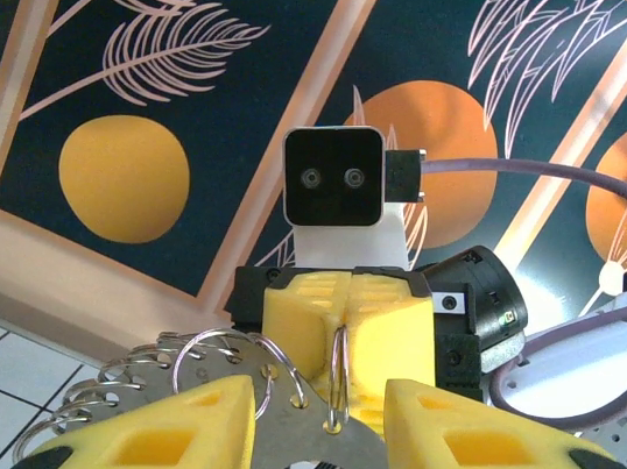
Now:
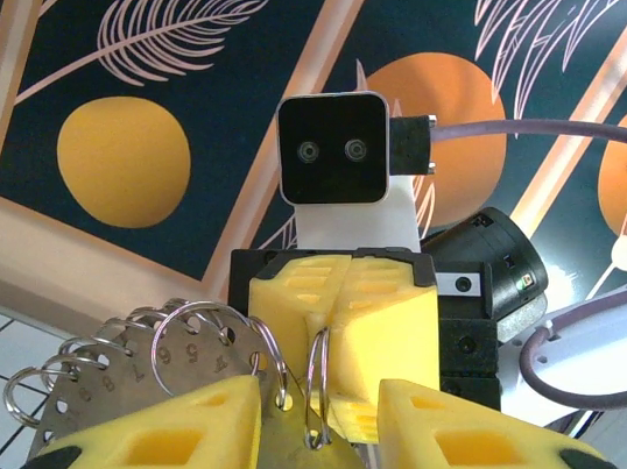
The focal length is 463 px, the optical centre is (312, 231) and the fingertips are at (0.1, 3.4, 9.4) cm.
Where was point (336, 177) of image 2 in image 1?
[335, 202]
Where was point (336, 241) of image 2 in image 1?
[334, 260]
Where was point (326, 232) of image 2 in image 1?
[326, 252]
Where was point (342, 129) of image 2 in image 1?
[342, 159]
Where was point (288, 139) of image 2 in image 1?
[293, 166]
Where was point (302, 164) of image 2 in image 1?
[305, 189]
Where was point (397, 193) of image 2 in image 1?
[391, 218]
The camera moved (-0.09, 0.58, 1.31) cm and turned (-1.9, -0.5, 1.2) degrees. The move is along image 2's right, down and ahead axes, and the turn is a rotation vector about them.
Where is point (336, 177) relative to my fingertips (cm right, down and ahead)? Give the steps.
Same point in image 1: (335, 202)
Lens distortion: small
Corrected for the turn = (335, 202) rotated by (1.9, 0.5, -1.2) degrees = (338, 186)
Parallax in y = 186 - 177 = 9 px, too small to triangulate
Depth by eye ≈ 18.1 cm
Right of the camera = (x - centre x) · depth / focal length = (336 - 312) · 18.1 / 463 = 0.9 cm
Down from the camera = (y - centre y) · depth / focal length = (177 - 231) · 18.1 / 463 = -2.1 cm
From the fingertips = (right, down, depth) - fingertips = (0.9, -2.1, 18.1) - (0.1, 3.4, 9.4) = (0.8, -5.5, 8.7) cm
If I closed now, would that point be between the fingertips? no
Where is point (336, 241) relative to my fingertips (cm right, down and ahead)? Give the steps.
Same point in image 1: (334, 260)
Lens distortion: small
Corrected for the turn = (334, 260) rotated by (1.9, 0.5, -1.2) degrees = (338, 244)
Parallax in y = 244 - 241 = 3 px, too small to triangulate
Depth by eye ≈ 18.7 cm
Right of the camera = (x - centre x) · depth / focal length = (336 - 312) · 18.7 / 463 = 1.0 cm
Down from the camera = (y - centre y) · depth / focal length = (241 - 231) · 18.7 / 463 = 0.4 cm
From the fingertips = (right, down, depth) - fingertips = (1.0, 0.4, 18.7) - (0.1, 3.4, 9.4) = (0.9, -3.0, 9.3) cm
If I closed now, would that point be between the fingertips? no
